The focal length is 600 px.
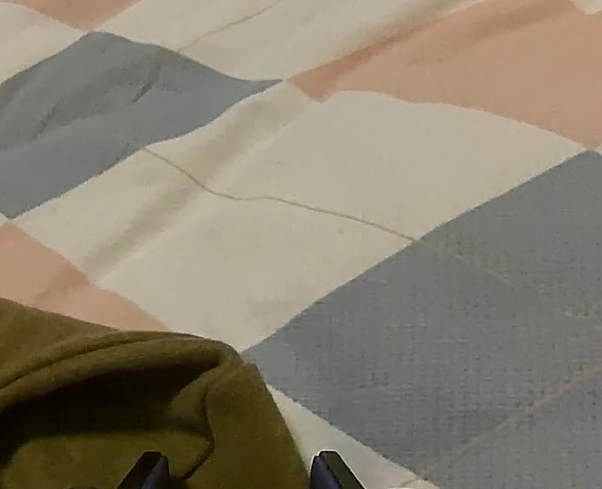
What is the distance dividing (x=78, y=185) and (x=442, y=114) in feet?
0.519

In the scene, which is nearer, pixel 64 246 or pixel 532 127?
pixel 532 127

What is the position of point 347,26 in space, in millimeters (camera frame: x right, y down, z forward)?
(24, -104, 278)

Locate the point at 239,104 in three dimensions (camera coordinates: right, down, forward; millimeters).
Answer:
(-26, -62, 267)

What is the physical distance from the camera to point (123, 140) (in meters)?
0.272

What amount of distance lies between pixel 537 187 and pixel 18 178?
0.763 ft

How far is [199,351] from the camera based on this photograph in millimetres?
139

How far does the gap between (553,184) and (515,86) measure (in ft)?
0.203

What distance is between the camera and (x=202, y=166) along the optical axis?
0.251 m

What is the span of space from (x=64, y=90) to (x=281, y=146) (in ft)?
0.456

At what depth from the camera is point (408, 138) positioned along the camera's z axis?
0.226m

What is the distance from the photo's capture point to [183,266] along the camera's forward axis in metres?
0.220

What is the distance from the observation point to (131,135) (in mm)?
272

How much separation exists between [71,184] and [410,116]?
15.1 cm

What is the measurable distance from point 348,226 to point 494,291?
2.21 inches

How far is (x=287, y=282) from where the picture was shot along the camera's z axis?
0.198 m

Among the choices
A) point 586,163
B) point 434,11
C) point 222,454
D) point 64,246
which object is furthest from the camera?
point 434,11

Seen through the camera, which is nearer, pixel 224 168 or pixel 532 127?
pixel 532 127

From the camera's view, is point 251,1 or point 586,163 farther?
point 251,1

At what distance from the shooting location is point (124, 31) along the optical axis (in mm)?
318

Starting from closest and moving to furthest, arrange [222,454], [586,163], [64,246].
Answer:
[222,454] → [586,163] → [64,246]

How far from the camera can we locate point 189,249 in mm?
225

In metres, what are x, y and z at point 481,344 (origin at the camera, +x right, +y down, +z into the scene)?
(0.051, 0.026, 0.164)
